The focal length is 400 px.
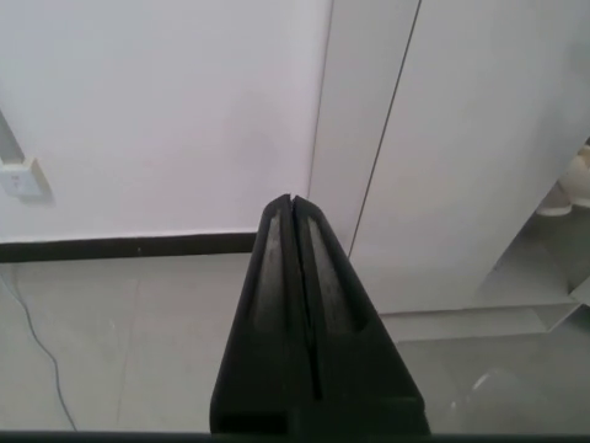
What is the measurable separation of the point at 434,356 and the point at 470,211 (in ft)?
1.245

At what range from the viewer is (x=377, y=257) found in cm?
55.9

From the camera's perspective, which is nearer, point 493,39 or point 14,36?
point 493,39

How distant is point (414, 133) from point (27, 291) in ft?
2.525

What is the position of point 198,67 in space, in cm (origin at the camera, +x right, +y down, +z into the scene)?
(-14.1, -22.4, 57.3)

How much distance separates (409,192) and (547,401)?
1.841ft

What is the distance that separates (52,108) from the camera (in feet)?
1.888

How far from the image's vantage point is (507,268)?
0.759 m

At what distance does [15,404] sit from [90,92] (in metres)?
0.530

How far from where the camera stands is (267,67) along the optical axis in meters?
0.589

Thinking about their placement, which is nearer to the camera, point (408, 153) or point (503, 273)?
point (408, 153)

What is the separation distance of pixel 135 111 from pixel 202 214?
24.1 cm

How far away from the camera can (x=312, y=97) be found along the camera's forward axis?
631 millimetres

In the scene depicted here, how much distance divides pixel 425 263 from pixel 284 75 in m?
0.344

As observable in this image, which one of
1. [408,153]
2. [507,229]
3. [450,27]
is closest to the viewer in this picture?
[450,27]

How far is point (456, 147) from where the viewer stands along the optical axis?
0.433 meters

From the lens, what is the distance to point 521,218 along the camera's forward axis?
541 millimetres

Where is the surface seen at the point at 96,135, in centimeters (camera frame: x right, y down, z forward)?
(-32.1, -13.8, 61.9)

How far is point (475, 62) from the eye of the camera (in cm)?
36.6

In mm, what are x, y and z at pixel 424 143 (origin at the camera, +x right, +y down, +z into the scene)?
(131, -80, 423)

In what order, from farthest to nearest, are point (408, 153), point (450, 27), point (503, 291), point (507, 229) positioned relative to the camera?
point (503, 291) > point (507, 229) > point (408, 153) > point (450, 27)

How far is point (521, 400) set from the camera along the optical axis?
0.752 metres
